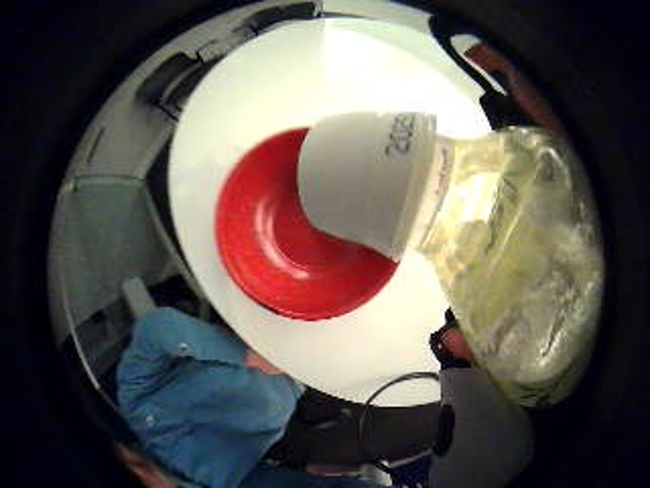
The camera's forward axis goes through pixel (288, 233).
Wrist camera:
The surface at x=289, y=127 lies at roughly 221 millimetres from the camera.
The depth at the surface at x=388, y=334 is 194 millimetres.
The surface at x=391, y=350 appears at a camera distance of 192 millimetres.
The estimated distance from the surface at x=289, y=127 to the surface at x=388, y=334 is 367 millimetres.
